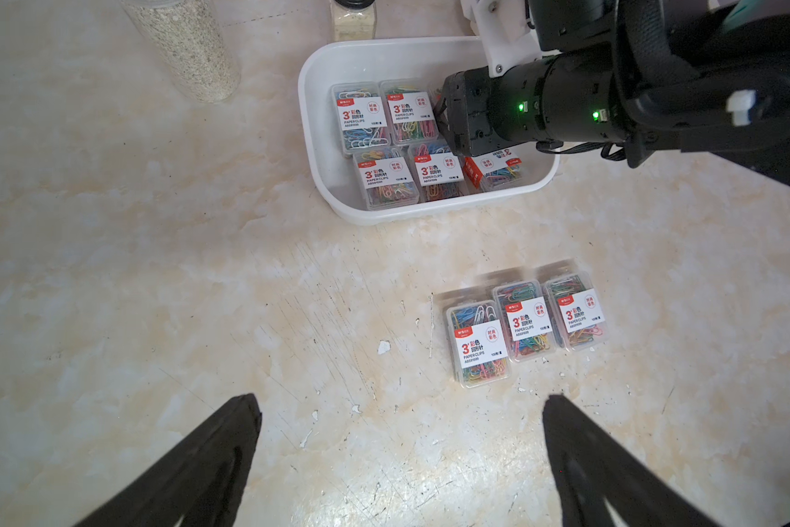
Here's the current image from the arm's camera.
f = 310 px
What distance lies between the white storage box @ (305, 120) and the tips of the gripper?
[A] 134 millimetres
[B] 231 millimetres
B
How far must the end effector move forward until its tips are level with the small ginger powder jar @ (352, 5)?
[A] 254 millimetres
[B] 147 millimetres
A
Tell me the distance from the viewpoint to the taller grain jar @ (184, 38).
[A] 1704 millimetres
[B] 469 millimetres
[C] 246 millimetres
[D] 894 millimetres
C
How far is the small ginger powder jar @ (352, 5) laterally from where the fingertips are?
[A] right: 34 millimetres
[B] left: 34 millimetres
B
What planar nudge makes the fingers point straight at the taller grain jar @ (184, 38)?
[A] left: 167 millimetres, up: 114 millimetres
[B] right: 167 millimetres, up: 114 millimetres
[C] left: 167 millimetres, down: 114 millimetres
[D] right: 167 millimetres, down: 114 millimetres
A
